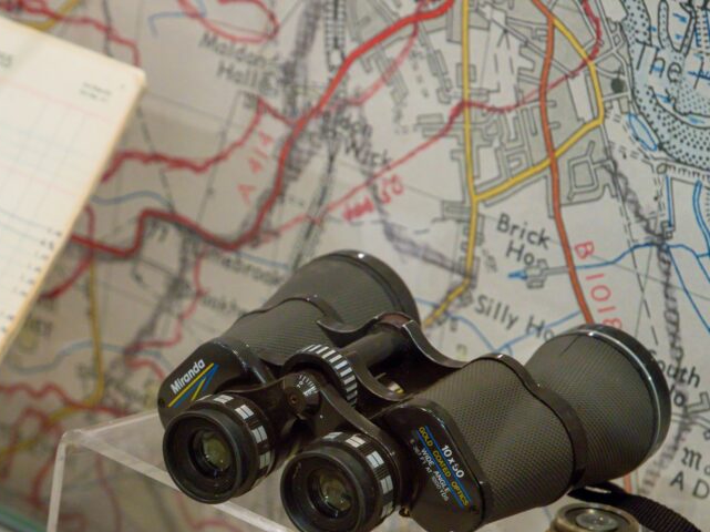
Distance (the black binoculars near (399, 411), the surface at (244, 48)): 10 inches
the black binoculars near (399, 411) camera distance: 32 inches
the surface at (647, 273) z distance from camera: 35 inches
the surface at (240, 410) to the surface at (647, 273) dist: 7 inches
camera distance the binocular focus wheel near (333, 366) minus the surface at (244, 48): -7 inches
